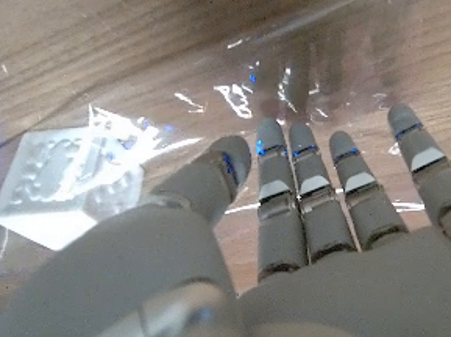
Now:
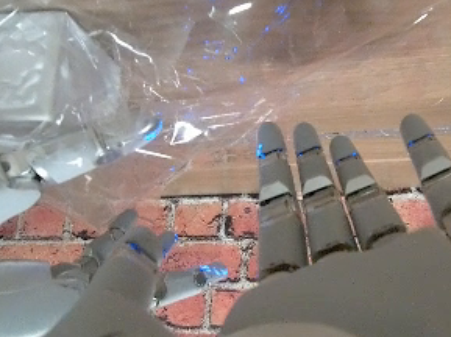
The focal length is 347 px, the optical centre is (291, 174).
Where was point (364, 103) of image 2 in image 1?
out of view
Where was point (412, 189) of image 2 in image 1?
out of view
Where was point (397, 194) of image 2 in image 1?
out of view
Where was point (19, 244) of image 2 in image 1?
out of view
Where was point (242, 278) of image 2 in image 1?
out of view
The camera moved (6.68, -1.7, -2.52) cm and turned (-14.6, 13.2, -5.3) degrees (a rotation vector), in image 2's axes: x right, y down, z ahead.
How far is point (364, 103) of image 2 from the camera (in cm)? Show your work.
Match in image 1: out of view, so can't triangulate
Depth by eye ≈ 28.0 cm
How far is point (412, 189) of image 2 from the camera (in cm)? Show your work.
Match in image 1: out of view, so can't triangulate
Depth by eye ≈ 60.7 cm
